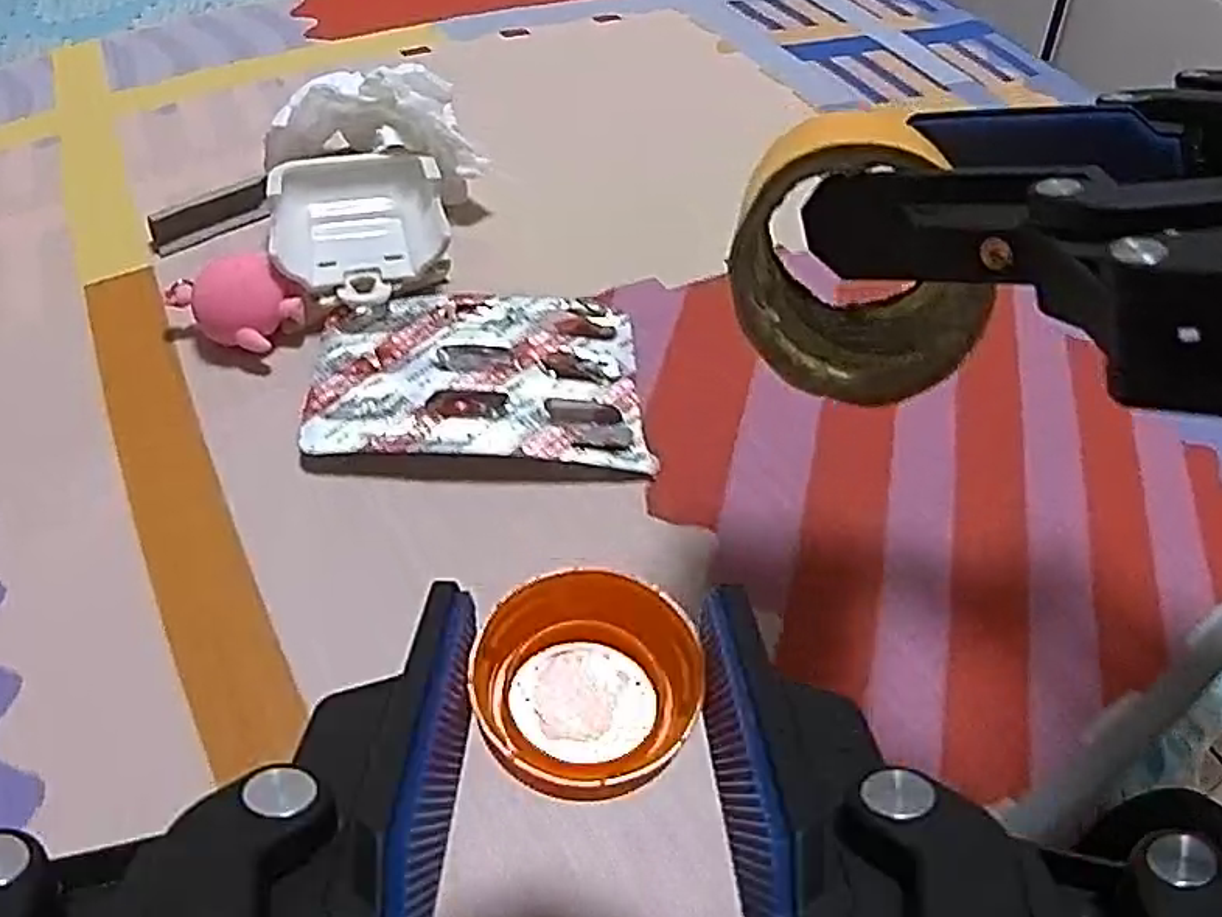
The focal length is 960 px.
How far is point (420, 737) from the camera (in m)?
0.090
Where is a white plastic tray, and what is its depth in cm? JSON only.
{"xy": [355, 226], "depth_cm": 29.4}
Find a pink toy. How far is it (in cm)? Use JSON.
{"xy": [238, 303], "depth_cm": 26.0}
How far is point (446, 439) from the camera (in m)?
0.243
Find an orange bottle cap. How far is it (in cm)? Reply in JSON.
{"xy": [588, 684], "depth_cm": 12.0}
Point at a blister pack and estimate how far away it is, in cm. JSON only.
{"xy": [479, 389], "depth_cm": 25.4}
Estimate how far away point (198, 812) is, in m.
0.073
